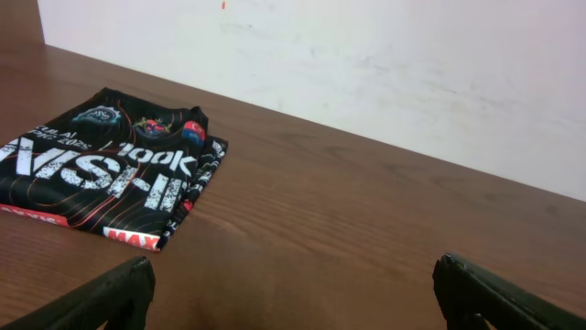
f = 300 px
- How far from the camera would you say pixel <223, 161> is?
[a] 1.128 m
[b] 0.260 m
[c] 0.424 m
[d] 0.692 m
- c
- Is the black printed shirt near <111, 170> nearer the camera than the white wall near <385, 64>, or is it the reverse?
[a] the black printed shirt
[b] the white wall
- a
- Is pixel <189, 145> or pixel <151, 36> the nearer one?
[a] pixel <151, 36>
[b] pixel <189, 145>
- b
- Pixel <101, 13> vs pixel <120, 159>: is the first one farther from the camera?
[a] Yes
[b] No
- a
